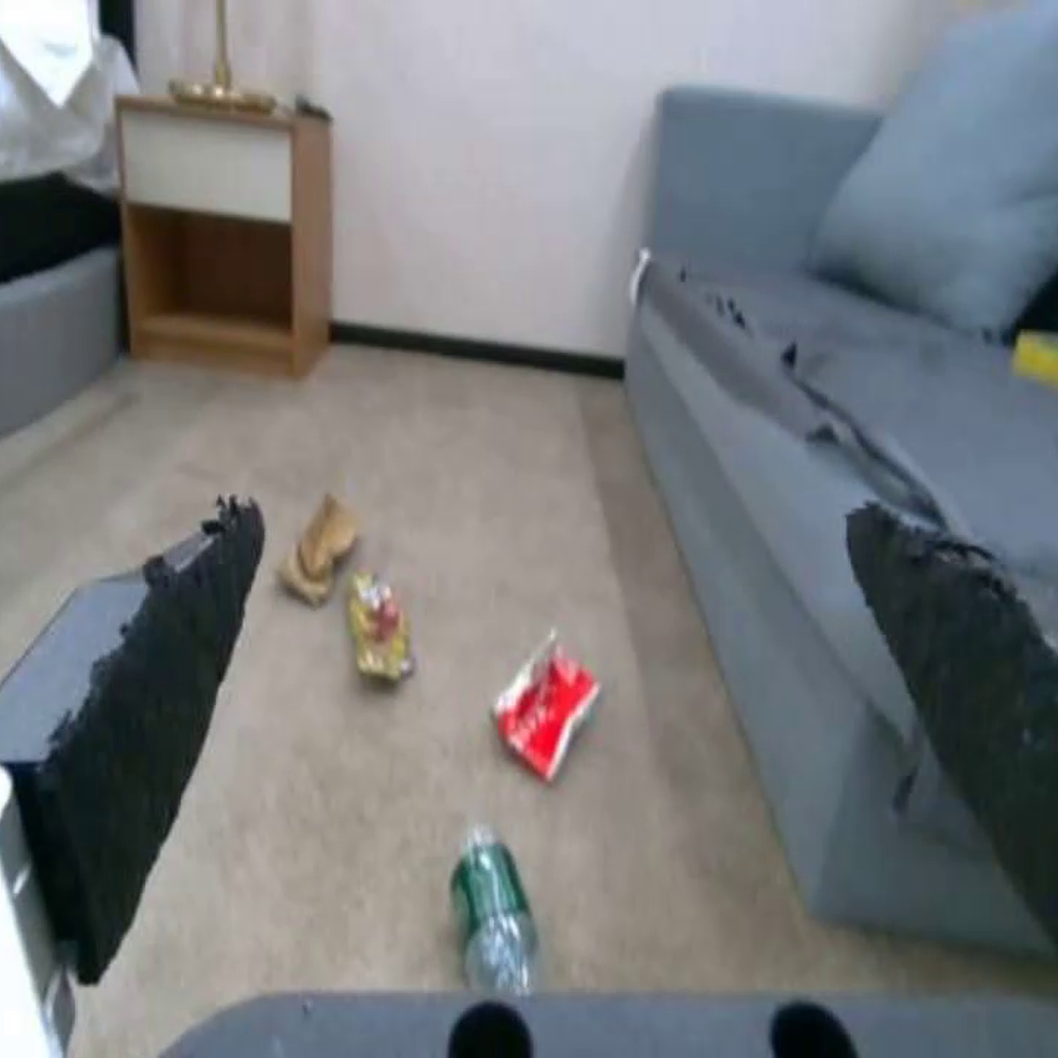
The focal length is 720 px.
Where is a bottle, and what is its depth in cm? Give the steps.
Pixel: (492, 913)
Edges: (455, 918), (529, 907)
Size in pixels = sqrt((529 - 455)**2 + (918 - 907)**2) = 75 px
True size ~ 5.9 cm
Distance from the camera = focal length * true size / size in pixels = 720 * 5.9 / 75 = 56.6 cm
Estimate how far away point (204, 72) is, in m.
1.832
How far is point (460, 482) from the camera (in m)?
1.348
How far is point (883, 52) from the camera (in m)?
1.757
